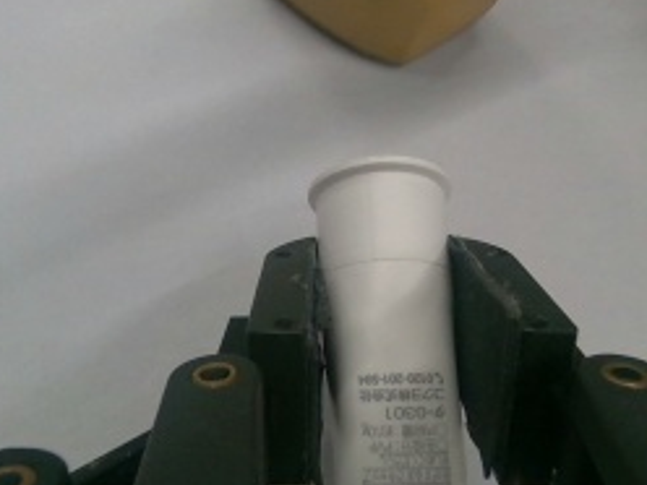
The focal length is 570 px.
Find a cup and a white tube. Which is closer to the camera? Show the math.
Cup: pixel (387, 14), depth ≈ 16.0 cm
White tube: pixel (387, 345), depth ≈ 9.0 cm
Comparison: 9.0 < 16.0
Closer to the camera: white tube
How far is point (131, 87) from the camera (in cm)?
15.6
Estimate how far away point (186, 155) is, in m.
0.146
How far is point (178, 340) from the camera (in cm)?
11.9
